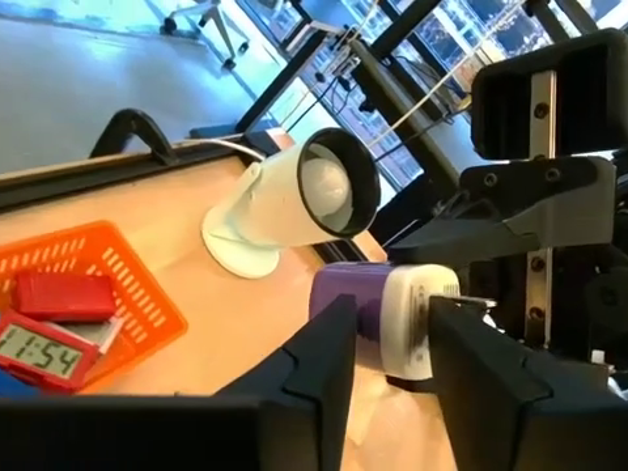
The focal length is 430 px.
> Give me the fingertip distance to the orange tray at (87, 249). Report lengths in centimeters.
Approx. 32.0 cm
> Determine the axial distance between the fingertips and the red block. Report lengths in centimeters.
Approx. 17.1 cm
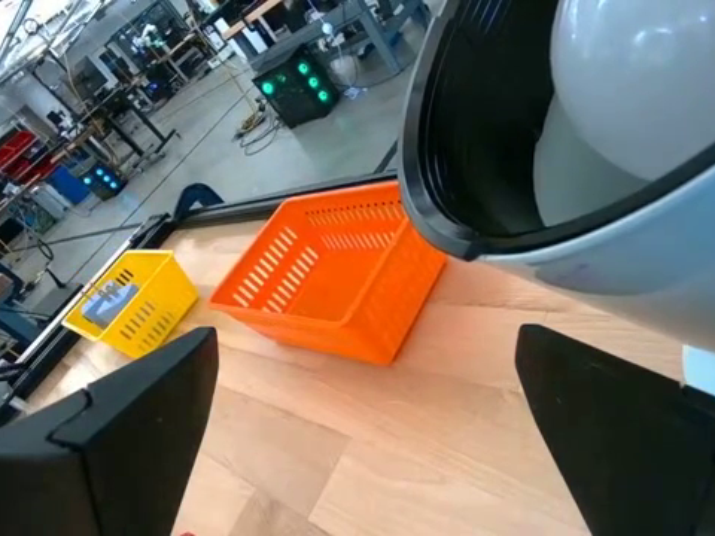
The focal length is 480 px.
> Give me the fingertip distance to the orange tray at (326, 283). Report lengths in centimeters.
Approx. 26.9 cm
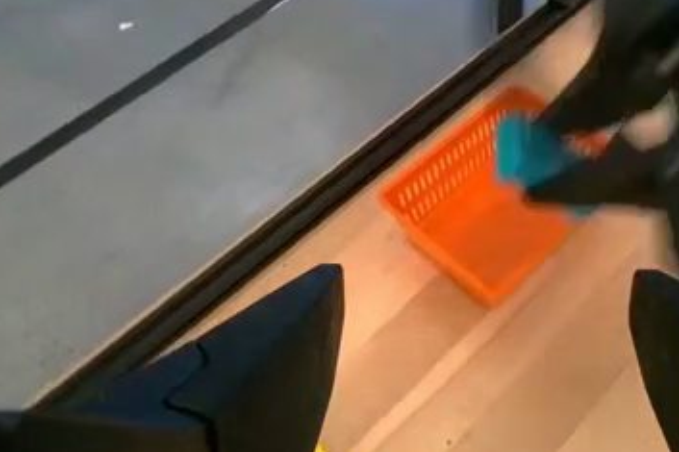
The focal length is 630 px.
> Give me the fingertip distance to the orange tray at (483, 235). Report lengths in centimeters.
Approx. 37.1 cm
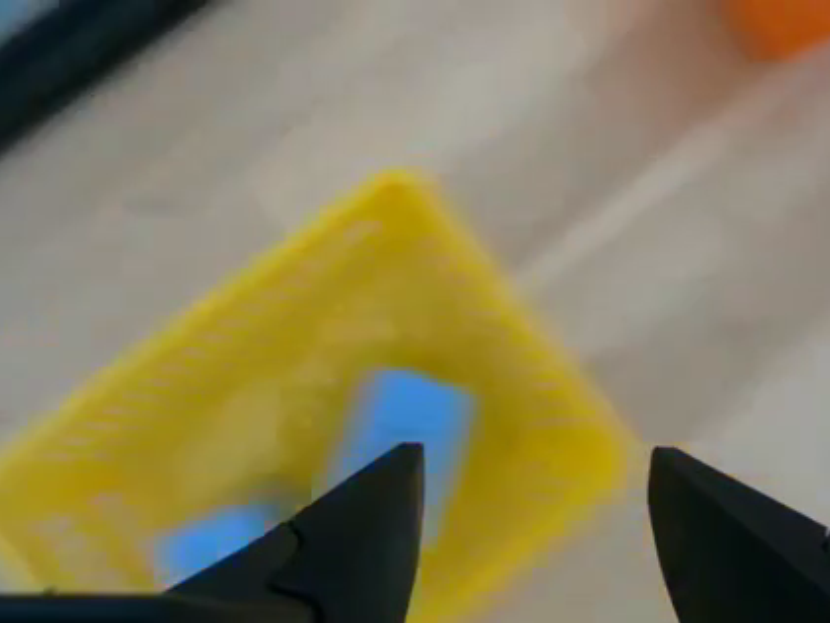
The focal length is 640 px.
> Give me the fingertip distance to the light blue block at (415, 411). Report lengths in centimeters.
Approx. 8.1 cm
